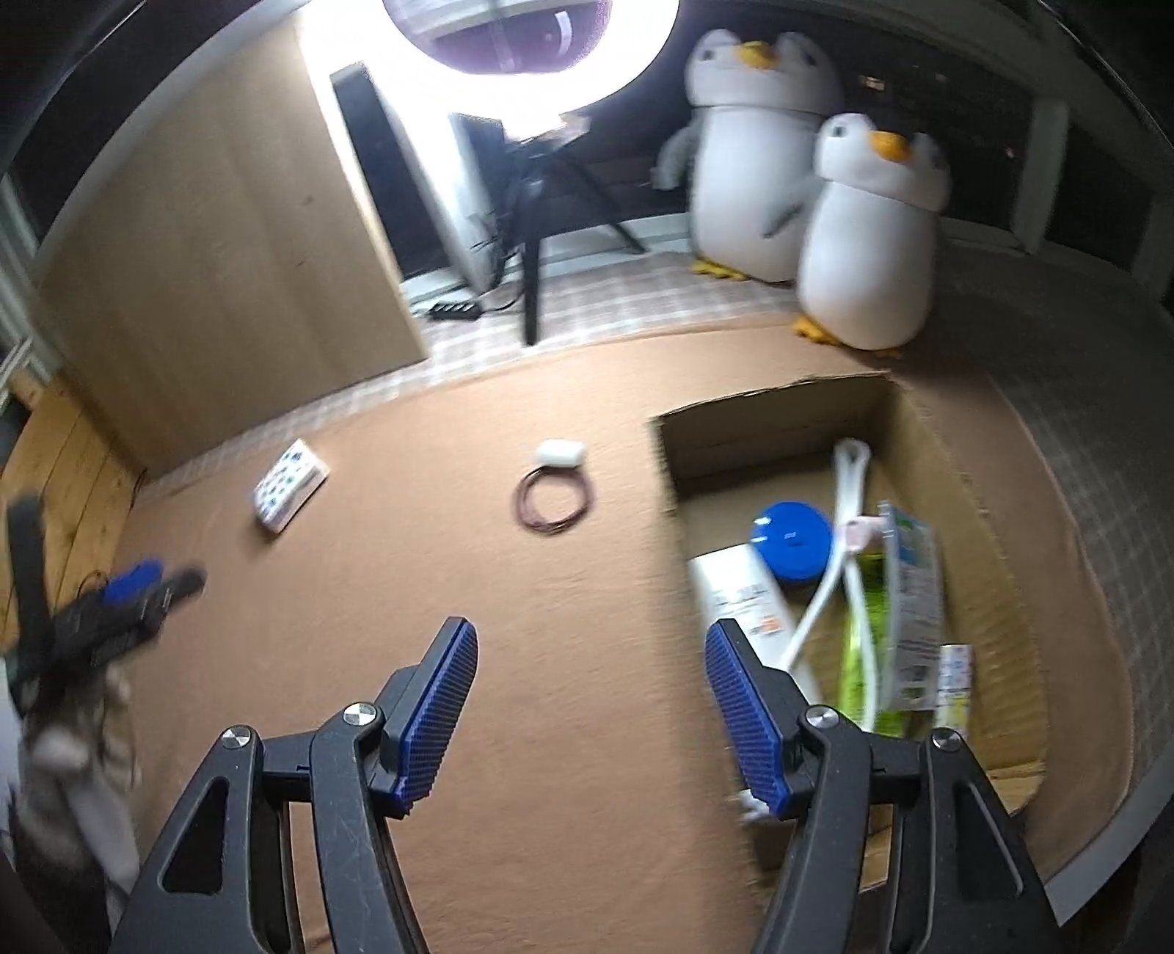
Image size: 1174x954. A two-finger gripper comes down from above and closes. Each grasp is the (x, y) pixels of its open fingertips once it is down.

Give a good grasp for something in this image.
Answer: [[558, 481], [566, 438]]

